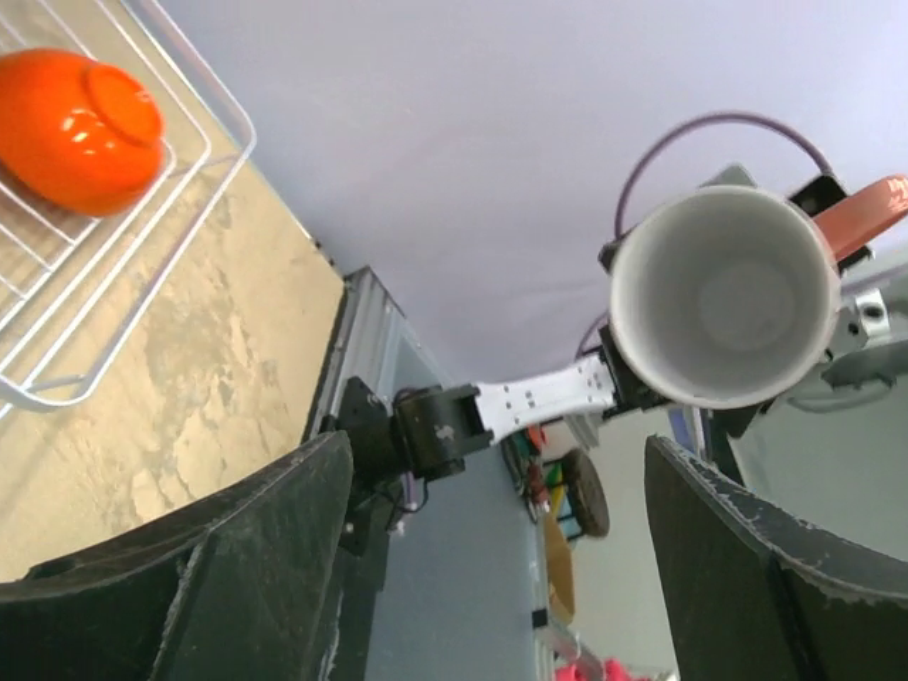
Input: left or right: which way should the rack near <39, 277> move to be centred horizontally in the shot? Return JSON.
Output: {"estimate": "right"}
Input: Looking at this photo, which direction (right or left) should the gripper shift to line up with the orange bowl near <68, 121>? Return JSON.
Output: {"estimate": "left"}
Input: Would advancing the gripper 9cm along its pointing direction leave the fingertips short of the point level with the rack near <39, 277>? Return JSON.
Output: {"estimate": true}
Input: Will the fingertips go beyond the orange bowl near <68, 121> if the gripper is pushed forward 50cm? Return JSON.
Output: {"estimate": true}
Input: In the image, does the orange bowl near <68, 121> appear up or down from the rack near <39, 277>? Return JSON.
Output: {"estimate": "up"}
